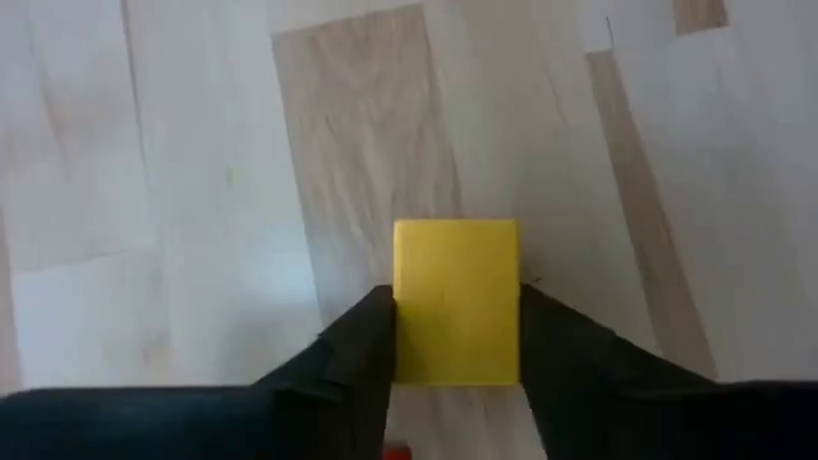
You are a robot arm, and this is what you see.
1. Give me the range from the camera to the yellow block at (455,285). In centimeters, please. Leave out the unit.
9.5
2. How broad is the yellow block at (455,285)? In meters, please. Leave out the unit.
0.028
